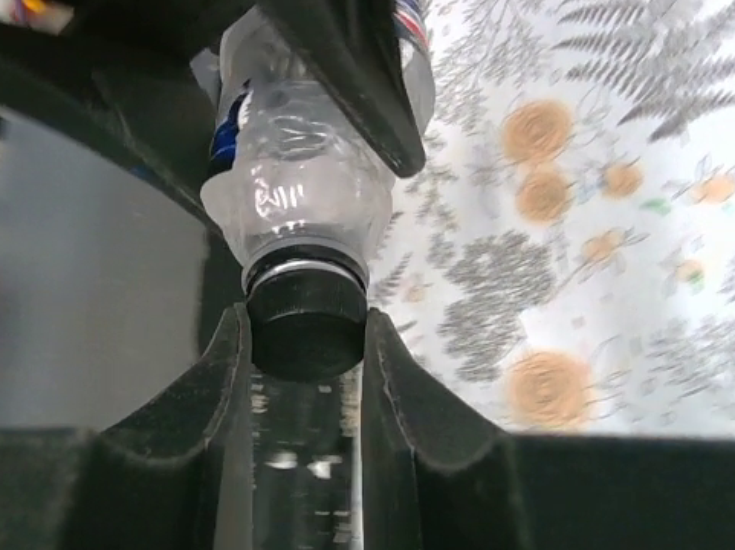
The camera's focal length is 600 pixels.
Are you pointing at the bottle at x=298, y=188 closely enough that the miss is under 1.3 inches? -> Yes.
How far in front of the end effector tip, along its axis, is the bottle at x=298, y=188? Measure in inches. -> 1.1
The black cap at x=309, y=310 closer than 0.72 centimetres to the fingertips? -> No.
